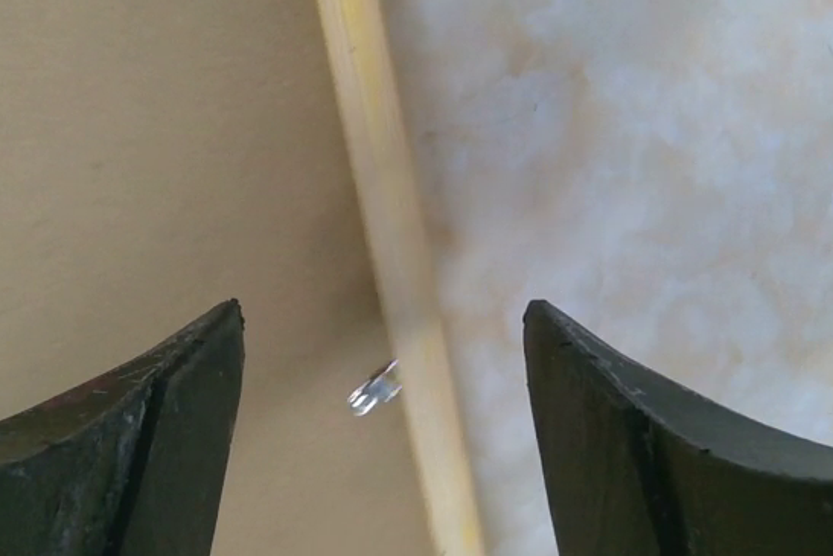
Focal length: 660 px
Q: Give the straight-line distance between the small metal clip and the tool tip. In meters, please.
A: From the end effector fingertips to the small metal clip it is 0.065 m.
